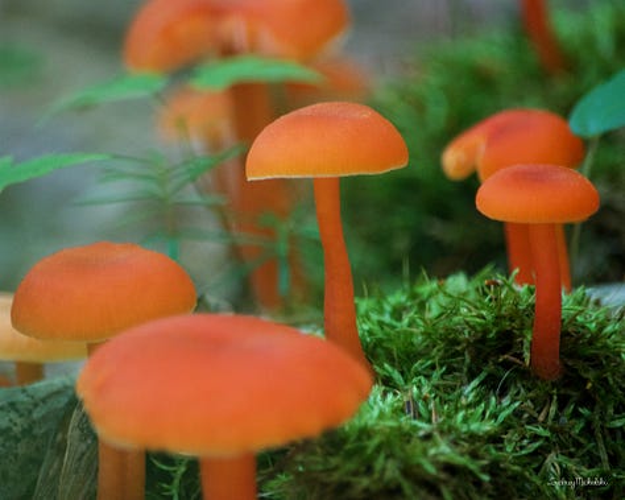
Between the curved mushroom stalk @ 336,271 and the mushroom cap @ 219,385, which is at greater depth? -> curved mushroom stalk
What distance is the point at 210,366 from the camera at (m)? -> 0.101
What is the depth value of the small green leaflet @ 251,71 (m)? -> 0.190
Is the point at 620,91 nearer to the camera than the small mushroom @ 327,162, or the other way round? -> small mushroom @ 327,162
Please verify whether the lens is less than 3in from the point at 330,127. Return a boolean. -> false
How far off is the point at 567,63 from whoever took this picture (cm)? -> 23.5
